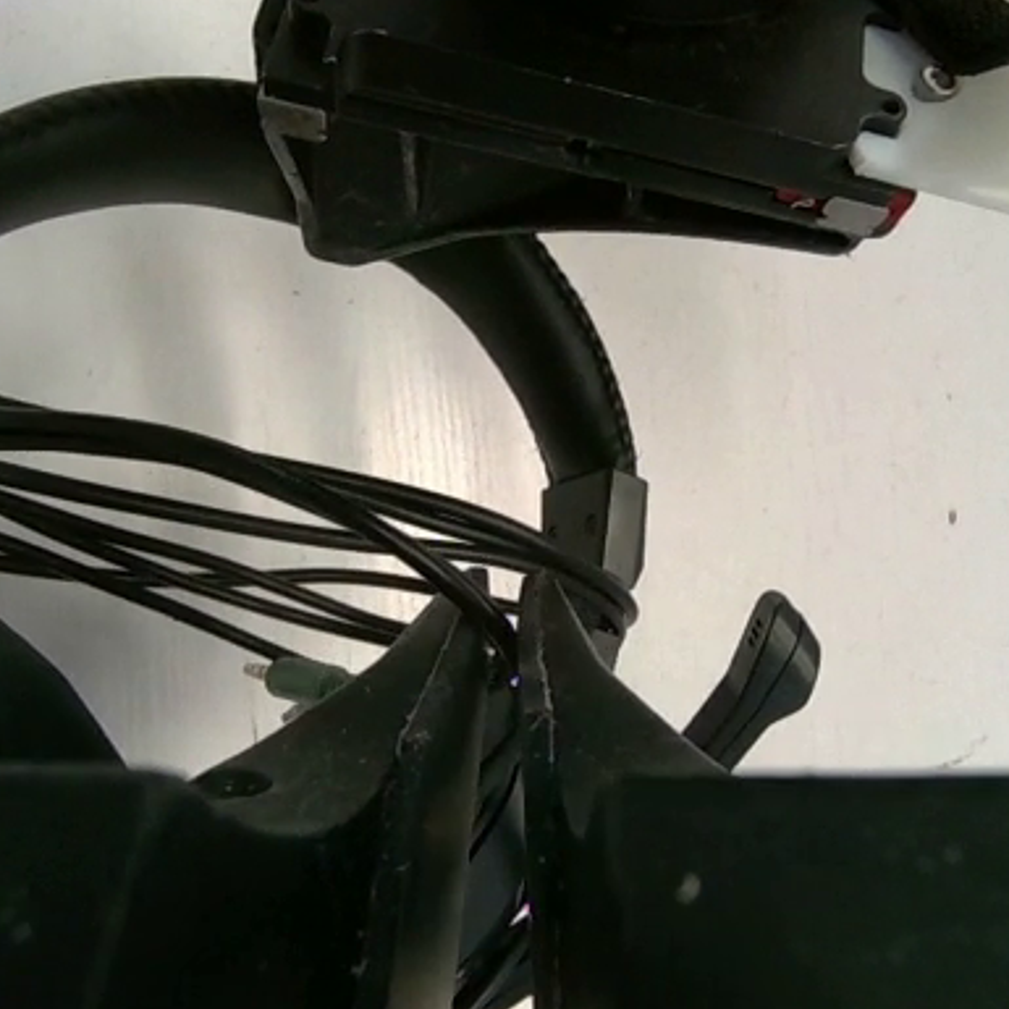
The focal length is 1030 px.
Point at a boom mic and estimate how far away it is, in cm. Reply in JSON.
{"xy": [756, 677], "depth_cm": 17.4}
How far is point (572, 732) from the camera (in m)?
0.09
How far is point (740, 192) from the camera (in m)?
0.15
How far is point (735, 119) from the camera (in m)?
0.14
